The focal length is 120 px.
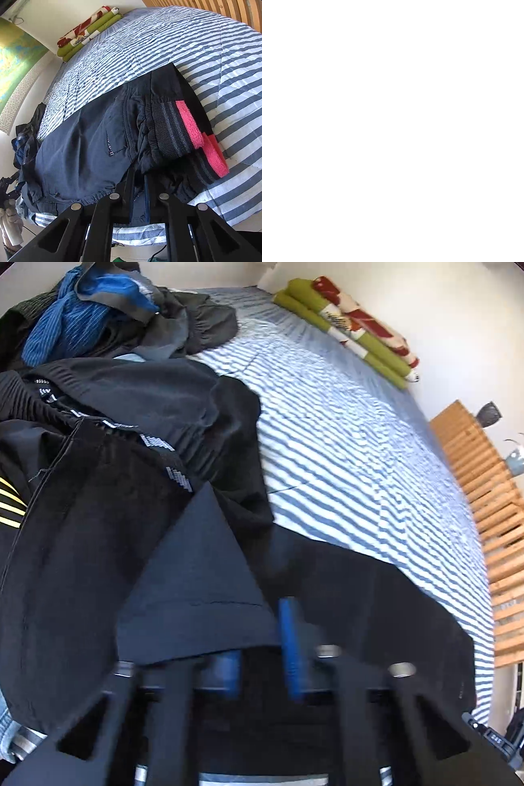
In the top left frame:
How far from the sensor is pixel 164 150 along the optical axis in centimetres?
10.0

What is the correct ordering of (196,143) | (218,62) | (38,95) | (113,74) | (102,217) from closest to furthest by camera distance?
(102,217) < (196,143) < (218,62) < (113,74) < (38,95)

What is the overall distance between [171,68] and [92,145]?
0.541ft

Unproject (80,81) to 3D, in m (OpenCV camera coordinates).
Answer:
(-0.187, -0.184, 0.405)

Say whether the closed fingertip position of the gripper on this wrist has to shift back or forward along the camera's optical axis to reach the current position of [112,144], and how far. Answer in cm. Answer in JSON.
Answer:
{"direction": "forward", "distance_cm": 3.0}

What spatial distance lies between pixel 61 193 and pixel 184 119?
0.840 feet

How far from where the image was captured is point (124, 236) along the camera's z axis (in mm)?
104

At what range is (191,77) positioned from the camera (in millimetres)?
158

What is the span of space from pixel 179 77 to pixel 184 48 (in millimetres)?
111

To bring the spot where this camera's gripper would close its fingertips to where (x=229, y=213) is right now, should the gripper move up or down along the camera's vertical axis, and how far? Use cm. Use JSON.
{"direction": "down", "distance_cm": 3.2}

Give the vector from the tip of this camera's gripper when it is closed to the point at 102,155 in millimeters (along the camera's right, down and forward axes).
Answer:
(-48, -12, 36)

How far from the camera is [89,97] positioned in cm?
30.0

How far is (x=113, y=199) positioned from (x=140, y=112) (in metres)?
0.098

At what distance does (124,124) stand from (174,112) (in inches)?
2.60

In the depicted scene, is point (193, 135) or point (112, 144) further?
point (112, 144)

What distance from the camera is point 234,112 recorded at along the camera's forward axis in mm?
106

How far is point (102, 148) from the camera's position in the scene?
0.545 ft

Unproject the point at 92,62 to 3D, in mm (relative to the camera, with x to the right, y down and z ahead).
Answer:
(-159, -277, 431)

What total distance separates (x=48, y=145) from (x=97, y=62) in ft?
1.061

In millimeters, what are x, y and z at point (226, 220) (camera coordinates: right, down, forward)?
(88, 82, 67)

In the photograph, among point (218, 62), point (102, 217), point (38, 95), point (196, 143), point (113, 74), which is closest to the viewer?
point (102, 217)

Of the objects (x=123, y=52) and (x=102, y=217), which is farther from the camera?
(x=123, y=52)

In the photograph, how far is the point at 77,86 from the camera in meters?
0.401

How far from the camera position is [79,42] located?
90.6cm

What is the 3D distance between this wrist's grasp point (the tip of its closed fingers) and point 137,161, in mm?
13

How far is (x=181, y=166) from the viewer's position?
0.105 metres

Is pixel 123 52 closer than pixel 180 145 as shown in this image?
No
